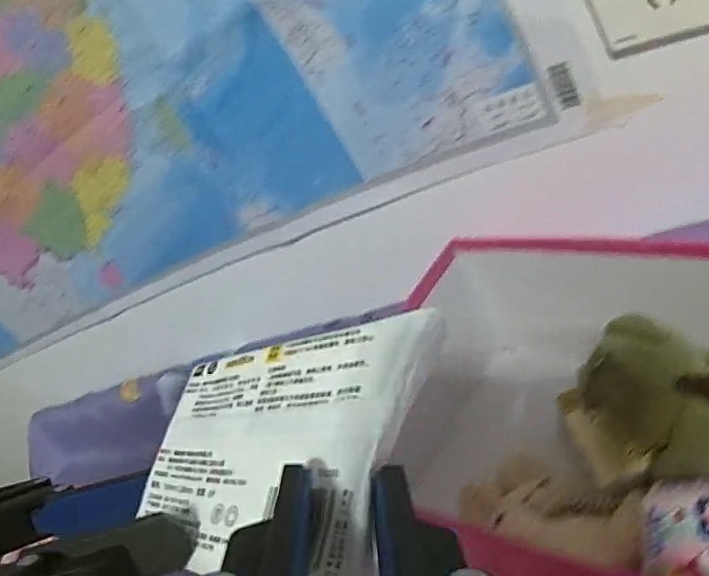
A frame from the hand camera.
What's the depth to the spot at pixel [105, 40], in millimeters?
331
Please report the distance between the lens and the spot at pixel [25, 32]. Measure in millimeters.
336
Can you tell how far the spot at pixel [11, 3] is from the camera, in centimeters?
32.0
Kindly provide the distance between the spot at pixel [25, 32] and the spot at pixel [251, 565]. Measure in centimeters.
43.5
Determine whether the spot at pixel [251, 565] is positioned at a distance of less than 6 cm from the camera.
No
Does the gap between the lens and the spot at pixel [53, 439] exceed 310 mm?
Yes
